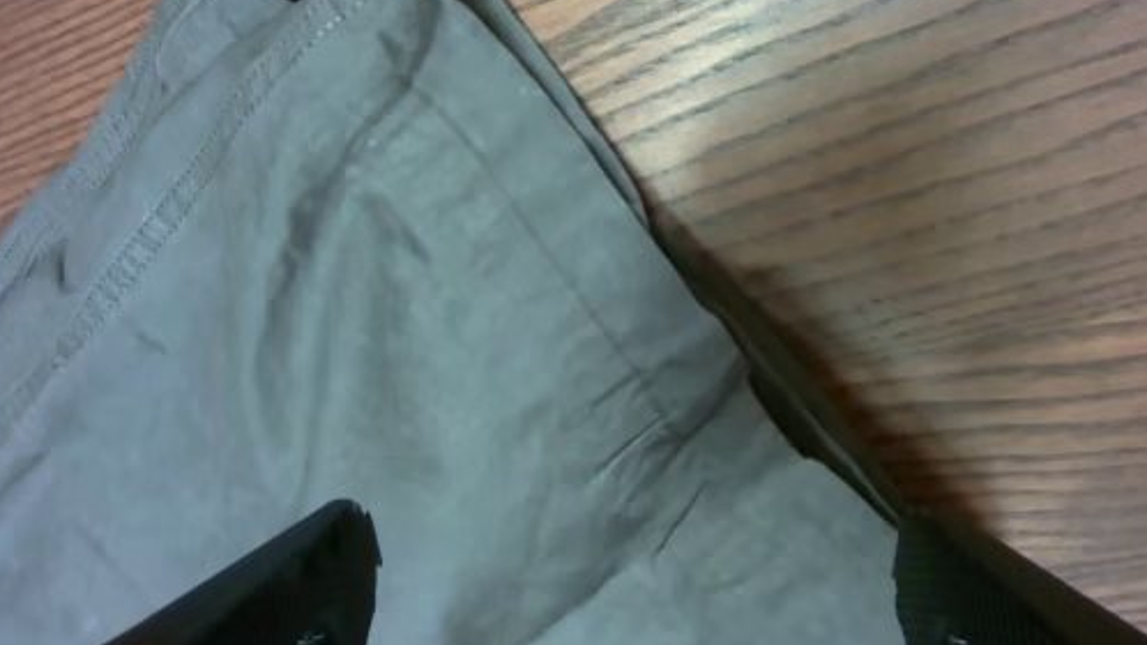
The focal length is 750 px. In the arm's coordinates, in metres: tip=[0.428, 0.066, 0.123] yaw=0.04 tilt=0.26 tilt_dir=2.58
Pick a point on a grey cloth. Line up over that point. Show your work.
Grey cloth: at (330, 293)
Where the gripper would land: (732, 268)
Offset right in the image ≈ -0.135 m
Offset up in the image ≈ -0.019 m
Image right, in the arm's axes = (cos(yaw), sin(yaw)) = (cos(0.04), sin(0.04)) = (0.999, 0.040)
Image up, in the arm's axes = (-sin(yaw), cos(yaw)) = (-0.040, 0.999)
Move = offset right * image right + offset up * image up = -0.135 * (0.999, 0.040) + (-0.019) * (-0.040, 0.999) = (-0.134, -0.024) m
Target = tip + move = (0.428, 0.066) + (-0.134, -0.024) = (0.294, 0.042) m
Length of the move = sqrt((-0.134)^2 + (-0.024)^2) = 0.136 m
Lined up before moving (within 0.02 m)? 0.136 >= 0.02, so no
